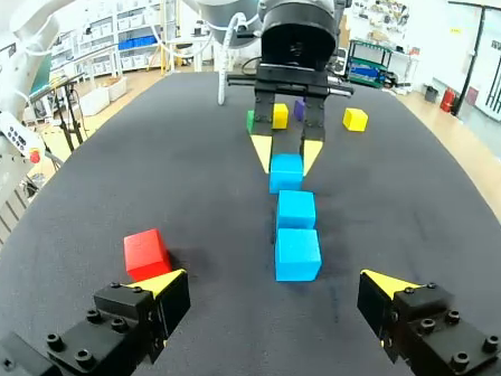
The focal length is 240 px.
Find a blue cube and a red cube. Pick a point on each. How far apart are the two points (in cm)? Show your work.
Blue cube: pixel (299, 260), depth ≈ 15.7 cm
Red cube: pixel (144, 250), depth ≈ 14.3 cm
Gap across the image ≈ 10.9 cm
Depth gap = 15.7 − 14.3 = 1.4 cm
Straight-line distance = √(gap across the image² + depth gap²) = √(10.9² + 1.4²) = 11.0 cm
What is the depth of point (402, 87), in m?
3.688
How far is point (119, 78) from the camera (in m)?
2.531
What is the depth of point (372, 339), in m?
0.139
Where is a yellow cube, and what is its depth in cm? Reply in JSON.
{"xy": [356, 118], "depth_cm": 37.0}
